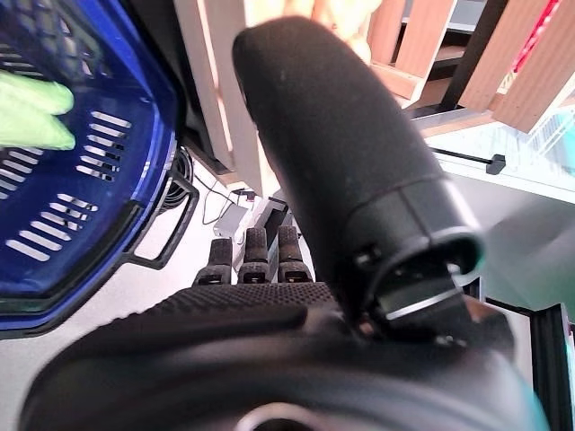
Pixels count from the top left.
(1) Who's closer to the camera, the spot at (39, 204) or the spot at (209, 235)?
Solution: the spot at (39, 204)
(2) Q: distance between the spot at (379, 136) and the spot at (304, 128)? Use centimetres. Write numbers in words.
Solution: two centimetres
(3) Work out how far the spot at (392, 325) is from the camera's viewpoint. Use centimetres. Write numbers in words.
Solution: six centimetres
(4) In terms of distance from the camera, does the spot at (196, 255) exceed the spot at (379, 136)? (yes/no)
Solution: yes
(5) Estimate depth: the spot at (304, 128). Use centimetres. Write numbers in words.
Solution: seven centimetres
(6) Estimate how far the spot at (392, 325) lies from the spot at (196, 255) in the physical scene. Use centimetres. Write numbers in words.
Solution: one hundred seven centimetres
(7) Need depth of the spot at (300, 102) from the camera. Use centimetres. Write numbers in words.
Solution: seven centimetres
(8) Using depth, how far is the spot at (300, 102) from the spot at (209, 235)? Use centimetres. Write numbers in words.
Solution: one hundred seven centimetres
